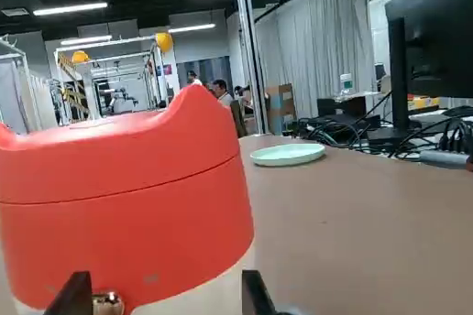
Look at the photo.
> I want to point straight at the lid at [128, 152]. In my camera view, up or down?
up
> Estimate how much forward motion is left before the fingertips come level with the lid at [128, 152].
2.7 centimeters
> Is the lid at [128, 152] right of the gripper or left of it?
left
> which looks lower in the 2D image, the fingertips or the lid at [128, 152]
the fingertips
